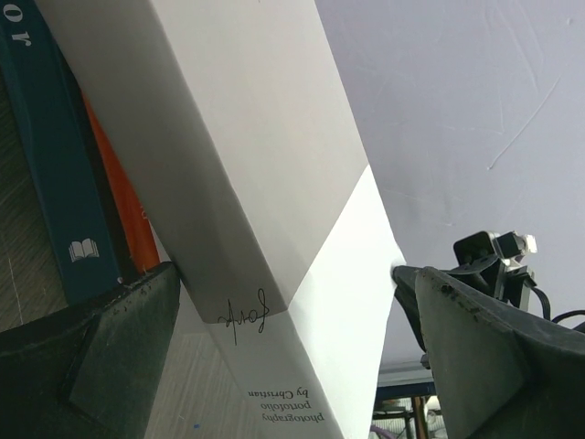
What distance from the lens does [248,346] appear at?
14.4cm

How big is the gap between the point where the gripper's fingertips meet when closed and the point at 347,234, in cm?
7.2

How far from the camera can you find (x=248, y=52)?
153mm

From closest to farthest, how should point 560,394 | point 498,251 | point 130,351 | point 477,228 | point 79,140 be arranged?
point 560,394
point 130,351
point 79,140
point 498,251
point 477,228

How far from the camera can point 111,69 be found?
0.113 meters

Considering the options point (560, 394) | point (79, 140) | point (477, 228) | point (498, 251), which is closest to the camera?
point (560, 394)

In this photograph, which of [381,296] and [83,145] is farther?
[381,296]

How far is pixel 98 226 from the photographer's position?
22.1 centimetres

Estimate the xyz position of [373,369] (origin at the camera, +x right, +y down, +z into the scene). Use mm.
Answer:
(42, 77, 200)

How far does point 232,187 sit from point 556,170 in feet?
1.602

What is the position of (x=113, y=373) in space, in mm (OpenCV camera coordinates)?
(-44, 38, 97)

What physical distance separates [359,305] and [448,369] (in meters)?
0.093

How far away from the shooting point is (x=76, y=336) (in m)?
0.082

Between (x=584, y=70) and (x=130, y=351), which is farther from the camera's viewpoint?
(x=584, y=70)

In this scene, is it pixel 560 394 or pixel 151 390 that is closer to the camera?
pixel 560 394

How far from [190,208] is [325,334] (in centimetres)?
7.7

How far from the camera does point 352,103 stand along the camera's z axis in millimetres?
439

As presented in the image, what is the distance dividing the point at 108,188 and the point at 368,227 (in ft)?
0.517

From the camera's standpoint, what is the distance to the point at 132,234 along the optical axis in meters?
0.230

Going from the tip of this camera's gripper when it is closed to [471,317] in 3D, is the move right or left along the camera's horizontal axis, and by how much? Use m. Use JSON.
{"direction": "right", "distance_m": 0.043}

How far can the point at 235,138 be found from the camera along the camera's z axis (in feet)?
0.429

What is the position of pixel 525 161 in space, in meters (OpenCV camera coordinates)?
(0.281, -0.070, 0.467)

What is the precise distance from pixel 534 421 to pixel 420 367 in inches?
26.63

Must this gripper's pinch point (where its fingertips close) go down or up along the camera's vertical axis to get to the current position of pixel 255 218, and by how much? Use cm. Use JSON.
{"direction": "up", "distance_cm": 1.9}

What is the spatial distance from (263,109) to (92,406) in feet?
0.369

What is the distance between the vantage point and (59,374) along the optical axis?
0.076 metres

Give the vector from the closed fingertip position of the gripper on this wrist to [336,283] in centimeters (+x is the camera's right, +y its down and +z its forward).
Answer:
(1.9, 1.1, 3.5)
